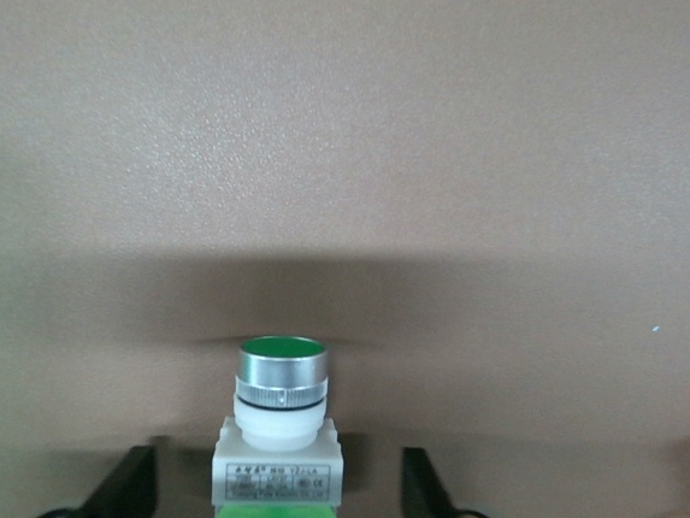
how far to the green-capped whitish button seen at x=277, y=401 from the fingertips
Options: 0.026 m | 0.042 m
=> 0.042 m
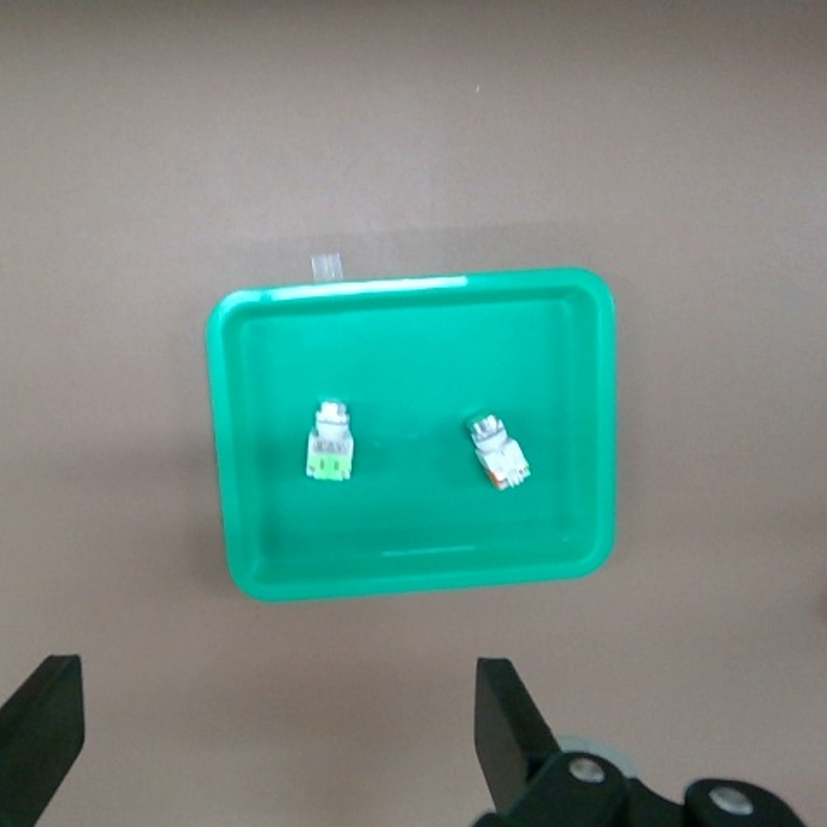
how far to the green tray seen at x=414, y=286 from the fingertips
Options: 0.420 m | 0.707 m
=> 0.420 m
